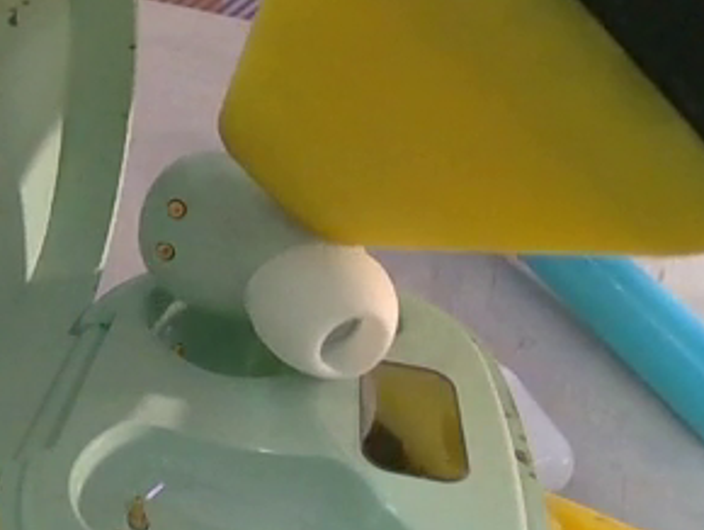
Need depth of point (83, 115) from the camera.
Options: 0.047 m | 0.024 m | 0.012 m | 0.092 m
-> 0.092 m
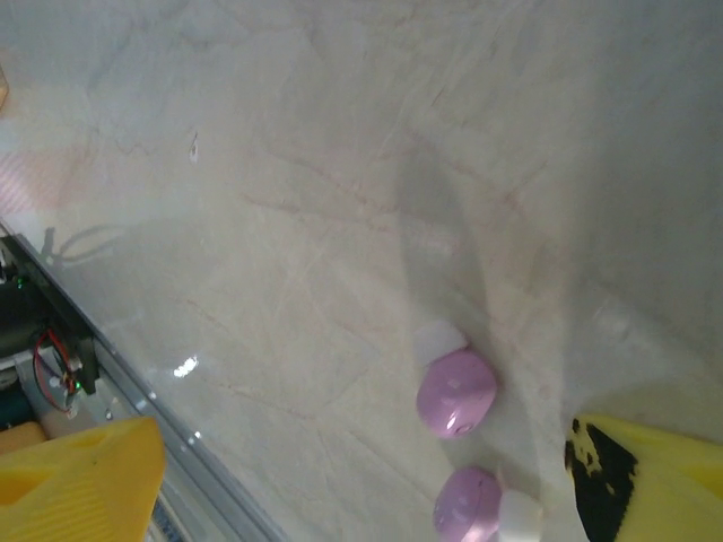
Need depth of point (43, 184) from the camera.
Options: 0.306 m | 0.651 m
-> 0.306 m
